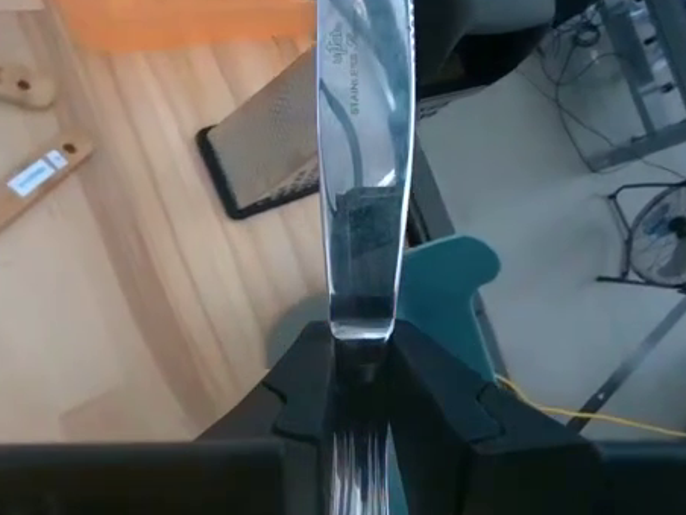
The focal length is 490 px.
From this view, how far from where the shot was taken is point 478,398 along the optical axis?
70 millimetres

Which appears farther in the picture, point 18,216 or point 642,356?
point 642,356

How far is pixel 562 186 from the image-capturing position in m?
2.437

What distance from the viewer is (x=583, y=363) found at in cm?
226.2

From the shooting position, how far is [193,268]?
0.372 meters

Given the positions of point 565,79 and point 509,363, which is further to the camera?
point 565,79

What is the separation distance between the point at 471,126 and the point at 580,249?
862 mm

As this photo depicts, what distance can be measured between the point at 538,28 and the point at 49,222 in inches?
12.69

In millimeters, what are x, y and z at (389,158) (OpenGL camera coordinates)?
(8, 17, -88)

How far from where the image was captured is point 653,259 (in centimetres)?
241.9

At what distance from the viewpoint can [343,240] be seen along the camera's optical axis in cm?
9.2

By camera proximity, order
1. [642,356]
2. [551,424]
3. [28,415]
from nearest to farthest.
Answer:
[551,424] < [28,415] < [642,356]

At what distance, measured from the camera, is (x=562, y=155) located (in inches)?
97.97

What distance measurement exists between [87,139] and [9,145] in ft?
0.157

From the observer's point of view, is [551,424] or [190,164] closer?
[551,424]

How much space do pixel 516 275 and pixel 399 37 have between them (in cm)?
213.3

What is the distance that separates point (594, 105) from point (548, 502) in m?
3.141

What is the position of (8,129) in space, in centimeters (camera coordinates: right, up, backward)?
(-22.3, 8.5, -31.4)

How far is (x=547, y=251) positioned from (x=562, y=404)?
0.663 metres

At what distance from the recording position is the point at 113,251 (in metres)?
0.340

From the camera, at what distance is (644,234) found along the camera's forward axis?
250.2 cm

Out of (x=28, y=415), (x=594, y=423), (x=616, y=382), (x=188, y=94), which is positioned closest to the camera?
(x=28, y=415)

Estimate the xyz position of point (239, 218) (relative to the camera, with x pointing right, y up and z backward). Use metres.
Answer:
(-0.085, 0.032, -0.397)
